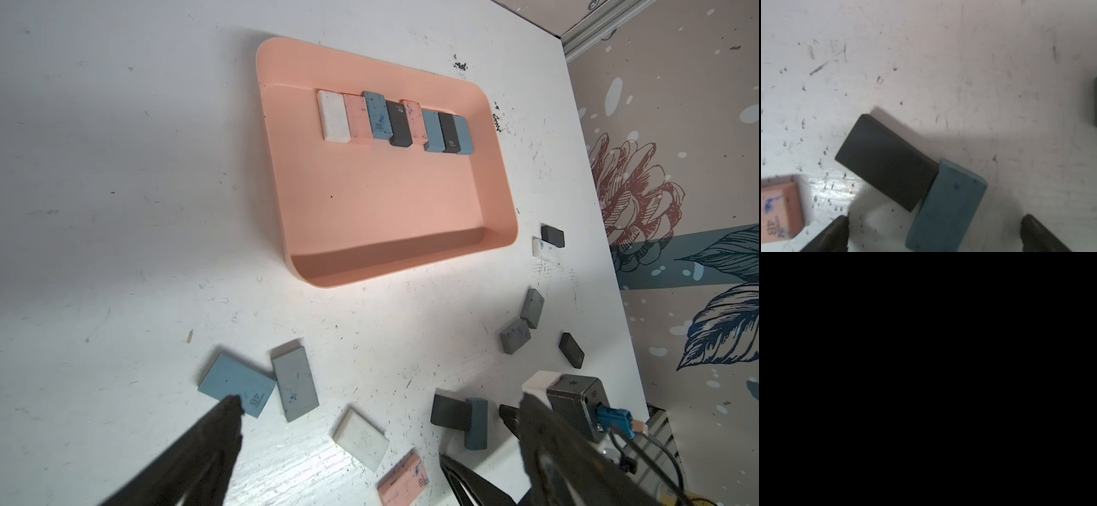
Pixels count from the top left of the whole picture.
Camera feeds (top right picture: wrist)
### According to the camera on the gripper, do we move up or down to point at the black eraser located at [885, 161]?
up

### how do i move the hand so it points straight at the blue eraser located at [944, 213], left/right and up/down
0.4 centimetres right, 1.1 centimetres up

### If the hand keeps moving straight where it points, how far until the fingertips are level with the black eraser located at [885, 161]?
around 0.8 centimetres

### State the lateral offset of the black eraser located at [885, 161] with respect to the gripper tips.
2.5 centimetres left

